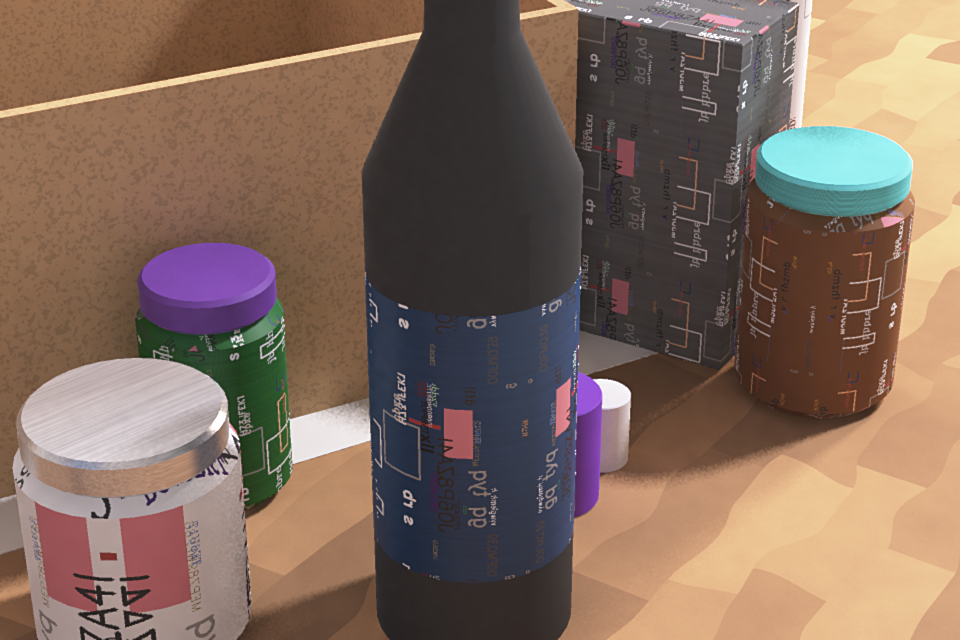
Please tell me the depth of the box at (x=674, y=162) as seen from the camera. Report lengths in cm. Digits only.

85.8

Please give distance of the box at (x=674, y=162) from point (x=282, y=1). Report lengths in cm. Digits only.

33.0

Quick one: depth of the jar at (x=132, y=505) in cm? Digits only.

65.6

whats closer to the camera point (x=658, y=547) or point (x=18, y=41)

point (x=658, y=547)

